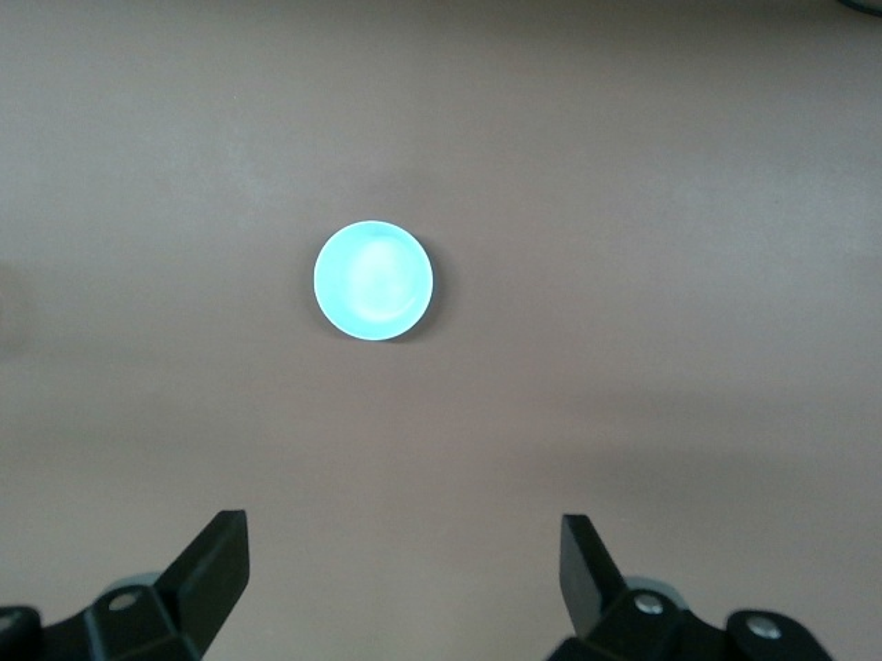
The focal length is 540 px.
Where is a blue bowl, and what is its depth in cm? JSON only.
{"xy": [374, 280], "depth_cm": 57.7}
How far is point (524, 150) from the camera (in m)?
0.559
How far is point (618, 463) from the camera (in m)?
0.602
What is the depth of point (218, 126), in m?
0.562
